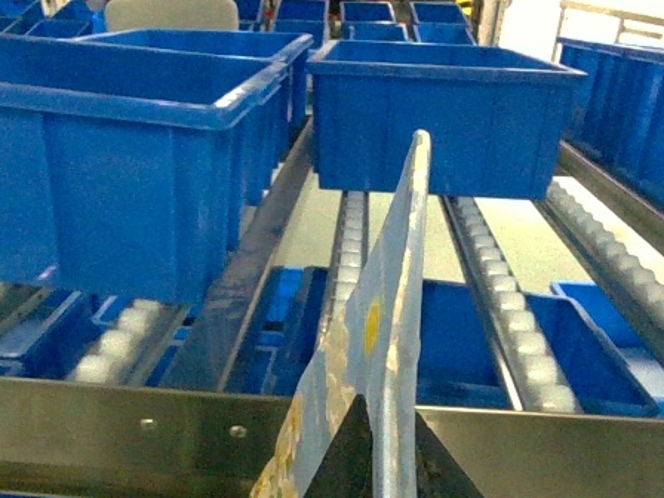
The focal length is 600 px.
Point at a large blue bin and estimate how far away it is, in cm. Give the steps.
Pixel: (491, 105)
Opposite edges: (316, 113), (562, 126)
Size in pixels = √((562 − 316)² + (126 − 113)²) = 246 px
True size ≈ 31.5 cm
Depth = focal length × true size ÷ size in pixels = 600 × 31.5 ÷ 246 = 76.8 cm
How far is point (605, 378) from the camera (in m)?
0.884
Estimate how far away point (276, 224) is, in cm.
63.3
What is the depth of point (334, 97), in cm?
74.5
